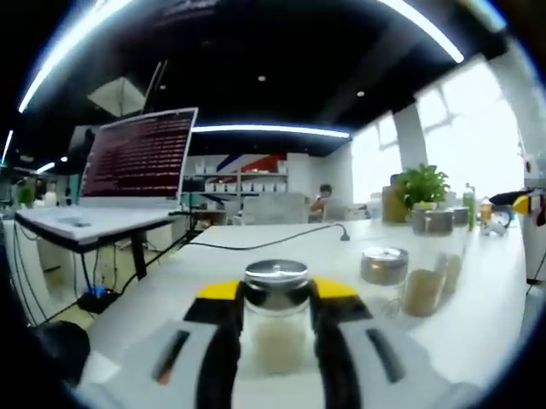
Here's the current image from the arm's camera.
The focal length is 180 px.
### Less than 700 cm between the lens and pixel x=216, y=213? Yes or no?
Yes.

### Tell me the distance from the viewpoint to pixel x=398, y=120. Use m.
Roughly 2.492 m from the viewpoint.

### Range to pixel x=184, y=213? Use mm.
I'd say 289 mm.

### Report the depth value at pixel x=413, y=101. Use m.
Depth: 1.992 m.

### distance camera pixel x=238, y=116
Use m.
That's 3.364 m.

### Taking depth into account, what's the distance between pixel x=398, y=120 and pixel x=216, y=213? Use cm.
About 510.1 cm.

